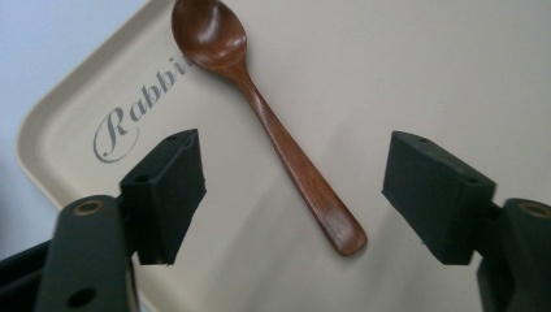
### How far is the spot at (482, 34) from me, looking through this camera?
16.2 cm

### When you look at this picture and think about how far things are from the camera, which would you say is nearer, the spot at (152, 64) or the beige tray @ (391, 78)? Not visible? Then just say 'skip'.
the beige tray @ (391, 78)

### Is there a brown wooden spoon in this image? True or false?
true

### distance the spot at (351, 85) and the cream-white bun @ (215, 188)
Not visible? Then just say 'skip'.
skip

